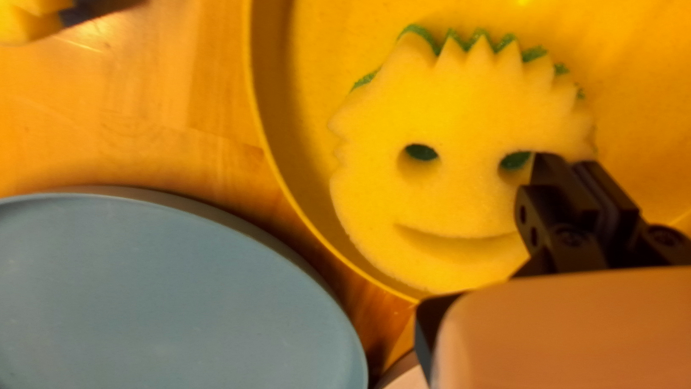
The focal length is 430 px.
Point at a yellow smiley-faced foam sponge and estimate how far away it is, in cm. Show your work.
Pixel: (446, 119)
Edges: (377, 267), (521, 48)
Apparent span = √((521 - 377)² + (267 - 48)²) = 262 px
Physical span ≈ 9.6 cm
Depth = focal length · physical span / apparent span = 430 · 9.6 / 262 = 15.8 cm
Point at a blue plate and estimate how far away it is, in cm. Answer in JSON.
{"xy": [169, 315], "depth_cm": 24.9}
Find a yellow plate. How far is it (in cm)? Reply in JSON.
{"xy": [665, 37], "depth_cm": 17.5}
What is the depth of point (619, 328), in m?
0.069
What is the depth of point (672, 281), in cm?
7.7
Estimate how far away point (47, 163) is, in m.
0.200
